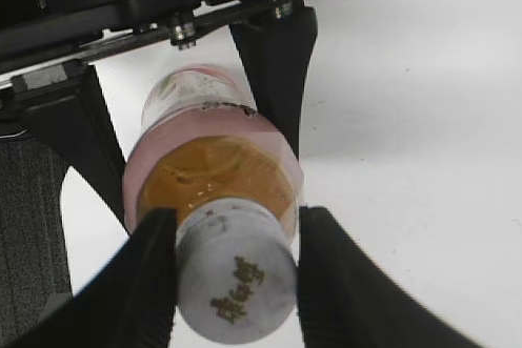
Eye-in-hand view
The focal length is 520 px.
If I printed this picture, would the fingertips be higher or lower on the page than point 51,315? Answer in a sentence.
The fingertips are higher in the picture.

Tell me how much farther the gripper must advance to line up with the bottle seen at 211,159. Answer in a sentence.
The axial distance from the jaws to the bottle seen at 211,159 is 3.8 centimetres.

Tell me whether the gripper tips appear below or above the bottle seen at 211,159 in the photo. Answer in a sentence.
The gripper tips appear below the bottle seen at 211,159 in the photo.

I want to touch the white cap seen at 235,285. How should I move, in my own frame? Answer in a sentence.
To touch the white cap seen at 235,285, the robot must shift its gripper 0.1 centimetres left, 0.5 centimetres down and 0.7 centimetres back.

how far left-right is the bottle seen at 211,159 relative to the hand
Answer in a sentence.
The arm's lateral step to align the jaws with the bottle seen at 211,159 is 0.8 centimetres left.

